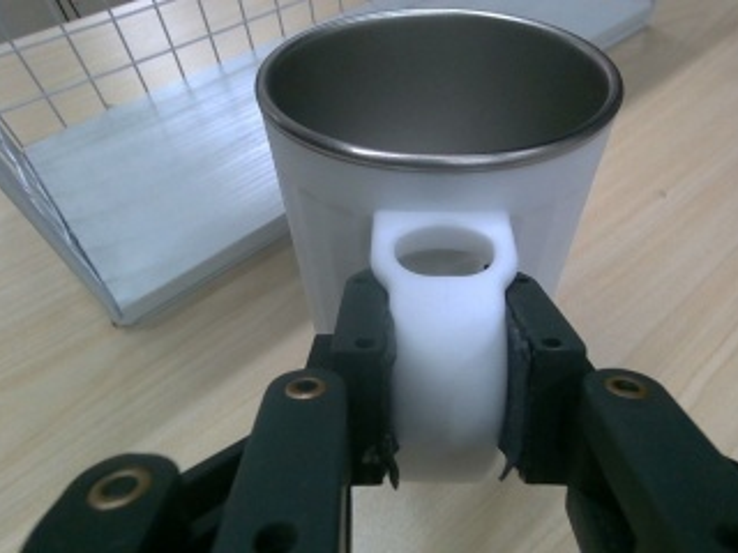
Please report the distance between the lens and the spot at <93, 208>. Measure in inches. 9.8
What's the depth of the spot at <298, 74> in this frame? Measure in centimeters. 15.6
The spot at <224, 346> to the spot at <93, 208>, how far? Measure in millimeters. 105
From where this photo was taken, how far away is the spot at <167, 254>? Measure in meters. 0.226
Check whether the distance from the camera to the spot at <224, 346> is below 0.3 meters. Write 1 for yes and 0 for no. 1
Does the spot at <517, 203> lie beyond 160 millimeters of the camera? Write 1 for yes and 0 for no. 0
